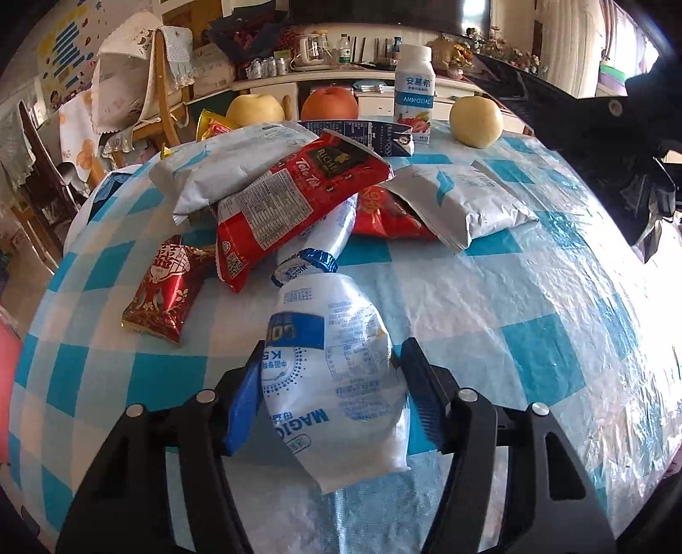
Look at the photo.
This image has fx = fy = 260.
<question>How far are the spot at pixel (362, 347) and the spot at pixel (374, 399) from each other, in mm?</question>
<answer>Just about 21 millimetres.</answer>
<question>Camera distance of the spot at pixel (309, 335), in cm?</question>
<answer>Approximately 9.9 centimetres.</answer>
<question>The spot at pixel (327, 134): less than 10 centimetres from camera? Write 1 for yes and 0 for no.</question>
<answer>0</answer>
